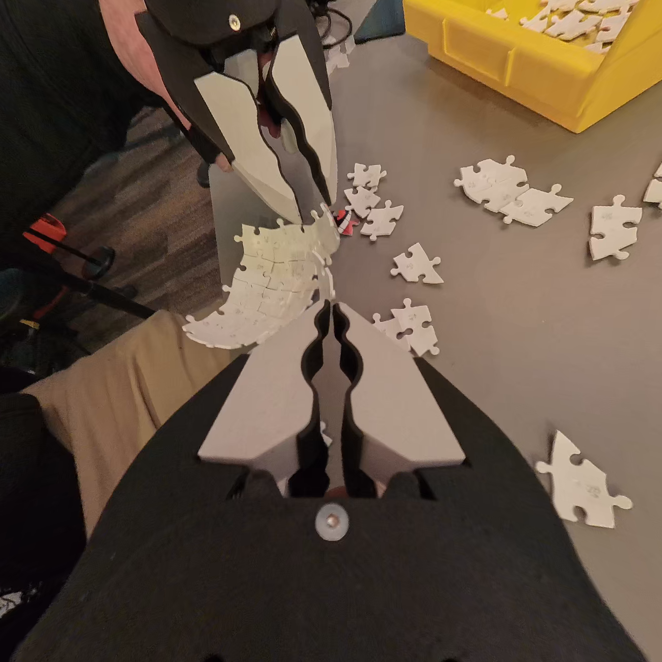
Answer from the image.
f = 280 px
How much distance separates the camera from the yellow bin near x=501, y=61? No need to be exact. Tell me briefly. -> The camera is separated from the yellow bin near x=501, y=61 by 201 millimetres.
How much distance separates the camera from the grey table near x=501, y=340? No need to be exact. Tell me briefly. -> The camera is separated from the grey table near x=501, y=340 by 175 millimetres.
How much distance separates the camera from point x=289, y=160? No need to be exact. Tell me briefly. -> The camera is separated from point x=289, y=160 by 311 millimetres.
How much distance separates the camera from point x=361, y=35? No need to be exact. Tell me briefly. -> The camera is separated from point x=361, y=35 by 361 millimetres.
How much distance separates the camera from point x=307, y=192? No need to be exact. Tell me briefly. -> The camera is separated from point x=307, y=192 by 283 millimetres.
